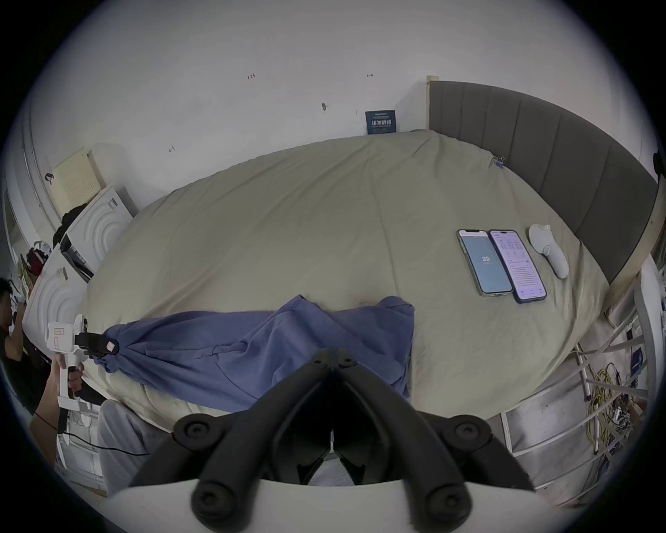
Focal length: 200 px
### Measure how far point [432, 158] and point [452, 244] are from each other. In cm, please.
39.2 centimetres

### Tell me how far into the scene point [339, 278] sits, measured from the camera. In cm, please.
30.7 centimetres

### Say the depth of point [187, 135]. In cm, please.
79.9 centimetres

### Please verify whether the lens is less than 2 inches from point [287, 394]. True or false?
False

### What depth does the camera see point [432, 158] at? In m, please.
0.527 metres

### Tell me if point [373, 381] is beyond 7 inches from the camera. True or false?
False

